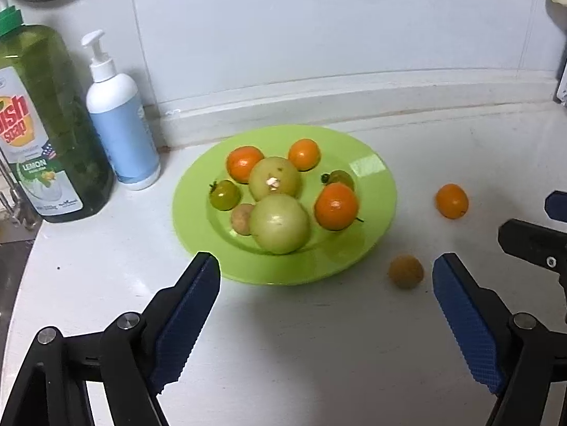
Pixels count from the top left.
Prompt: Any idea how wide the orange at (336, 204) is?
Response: roughly 37 mm

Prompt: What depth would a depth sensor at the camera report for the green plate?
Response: roughly 272 mm

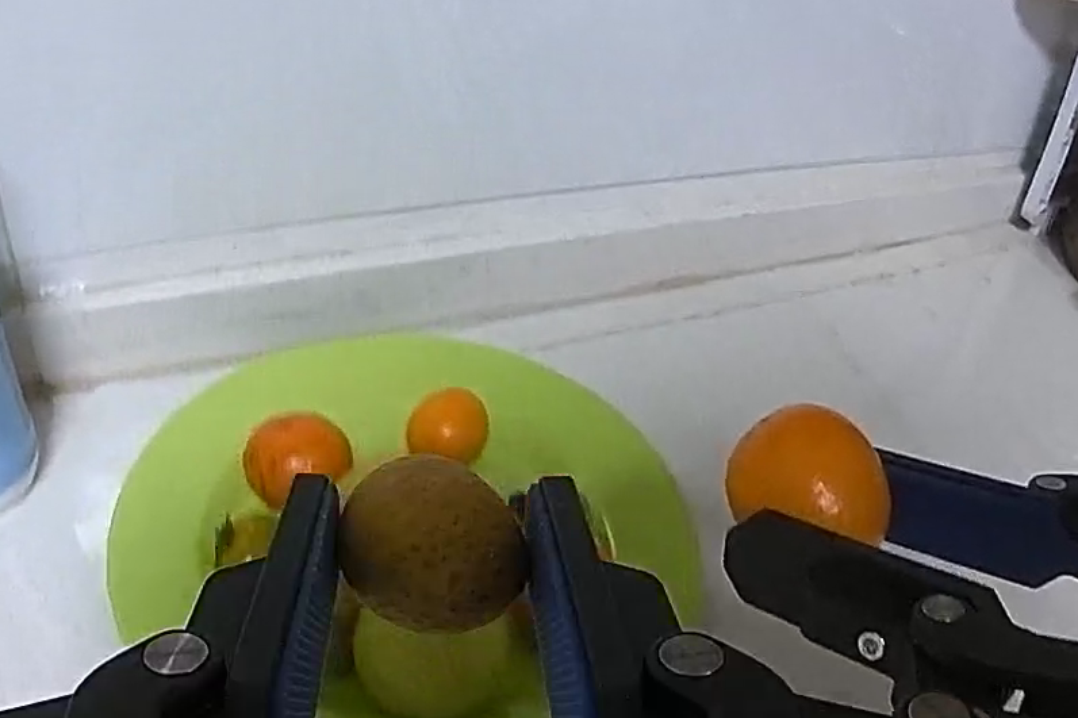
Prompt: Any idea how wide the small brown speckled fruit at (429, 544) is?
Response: roughly 27 mm

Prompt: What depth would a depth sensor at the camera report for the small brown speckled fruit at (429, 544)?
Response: roughly 108 mm

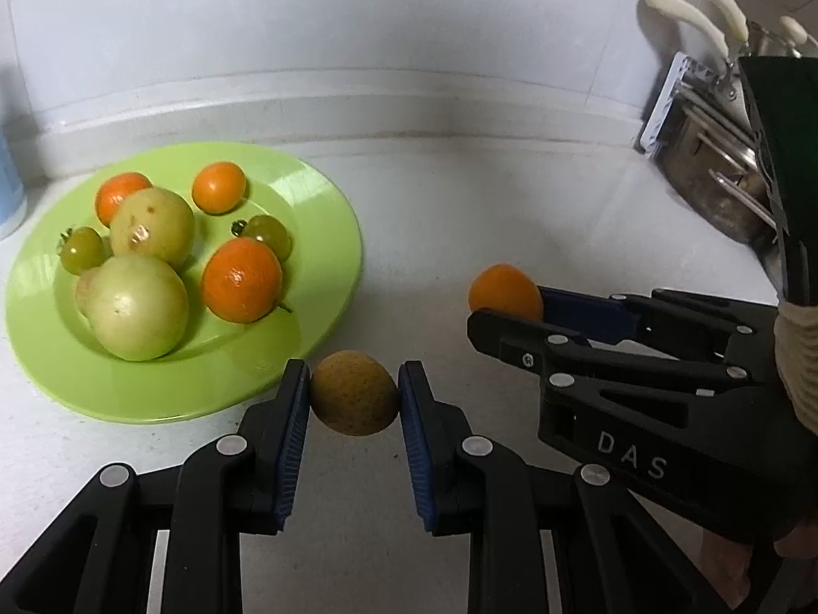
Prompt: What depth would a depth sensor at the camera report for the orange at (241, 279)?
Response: roughly 169 mm

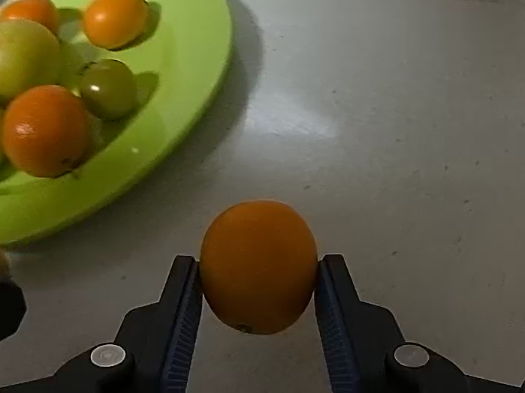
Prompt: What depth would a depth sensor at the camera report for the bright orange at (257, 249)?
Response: roughly 108 mm

